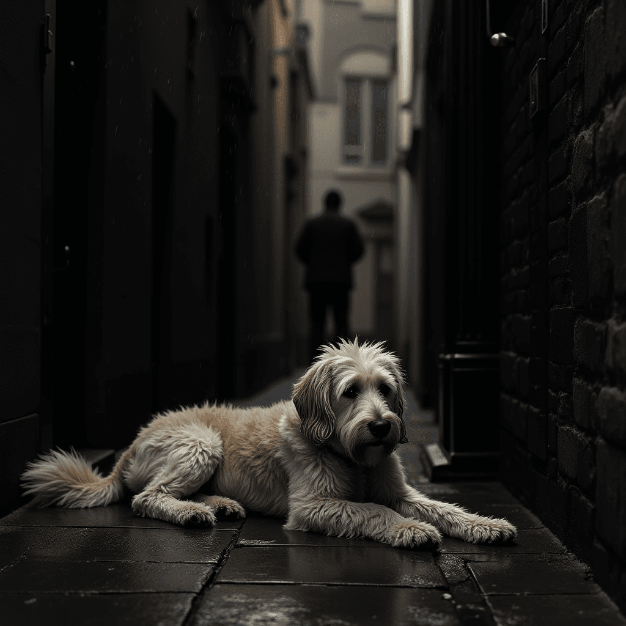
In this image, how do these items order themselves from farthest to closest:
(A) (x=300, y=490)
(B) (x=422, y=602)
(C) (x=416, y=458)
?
(C) (x=416, y=458), (A) (x=300, y=490), (B) (x=422, y=602)

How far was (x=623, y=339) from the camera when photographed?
2.31 m

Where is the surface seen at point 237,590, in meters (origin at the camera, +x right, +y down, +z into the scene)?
(-0.26, 0.96, 2.52)

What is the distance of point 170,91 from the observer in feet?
21.7

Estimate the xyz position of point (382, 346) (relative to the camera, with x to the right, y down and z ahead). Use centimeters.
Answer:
(35, 17, 363)

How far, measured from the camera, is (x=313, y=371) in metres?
3.42

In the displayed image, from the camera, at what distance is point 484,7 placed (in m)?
4.91

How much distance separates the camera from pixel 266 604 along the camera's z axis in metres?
2.38

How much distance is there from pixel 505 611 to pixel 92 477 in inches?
96.8

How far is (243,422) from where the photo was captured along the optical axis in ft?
12.8

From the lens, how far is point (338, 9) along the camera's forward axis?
23.4m

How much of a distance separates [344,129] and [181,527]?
2159cm

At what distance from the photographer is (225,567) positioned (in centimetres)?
279

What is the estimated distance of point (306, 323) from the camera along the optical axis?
1939cm

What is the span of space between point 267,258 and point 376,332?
10147 millimetres

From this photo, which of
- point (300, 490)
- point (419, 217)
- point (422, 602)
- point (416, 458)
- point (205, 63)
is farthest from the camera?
point (419, 217)

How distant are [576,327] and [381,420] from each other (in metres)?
0.90

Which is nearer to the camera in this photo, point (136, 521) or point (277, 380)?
point (136, 521)

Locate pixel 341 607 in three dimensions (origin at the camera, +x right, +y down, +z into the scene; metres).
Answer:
(0.09, 0.96, 2.35)

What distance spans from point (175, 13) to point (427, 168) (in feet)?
13.3

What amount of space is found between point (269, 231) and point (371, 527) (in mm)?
9860

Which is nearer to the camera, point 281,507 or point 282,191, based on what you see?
point 281,507

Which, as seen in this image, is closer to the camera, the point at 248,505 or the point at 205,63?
the point at 248,505
